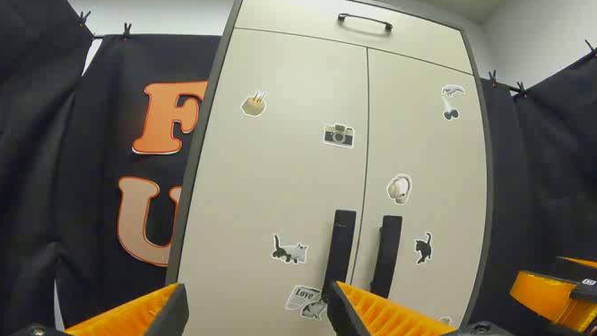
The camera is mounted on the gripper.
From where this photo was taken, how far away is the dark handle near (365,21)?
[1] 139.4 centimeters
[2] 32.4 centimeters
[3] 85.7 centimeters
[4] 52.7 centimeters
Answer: [4]
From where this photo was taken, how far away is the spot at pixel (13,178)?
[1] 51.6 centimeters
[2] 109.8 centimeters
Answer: [1]
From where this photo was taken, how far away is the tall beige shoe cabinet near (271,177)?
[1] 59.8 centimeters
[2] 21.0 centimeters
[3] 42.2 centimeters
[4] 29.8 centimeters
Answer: [3]
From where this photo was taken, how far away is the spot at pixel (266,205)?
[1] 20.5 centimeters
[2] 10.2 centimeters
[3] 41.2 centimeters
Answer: [3]
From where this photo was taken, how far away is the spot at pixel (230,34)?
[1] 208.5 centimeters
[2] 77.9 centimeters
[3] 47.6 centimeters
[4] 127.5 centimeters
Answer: [3]
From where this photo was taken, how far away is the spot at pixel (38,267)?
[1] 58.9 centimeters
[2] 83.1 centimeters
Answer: [1]
